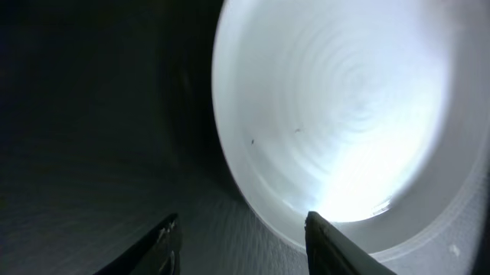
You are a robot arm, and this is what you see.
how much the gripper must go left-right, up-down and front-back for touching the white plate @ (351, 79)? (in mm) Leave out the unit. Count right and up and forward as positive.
(65, 38, 81)
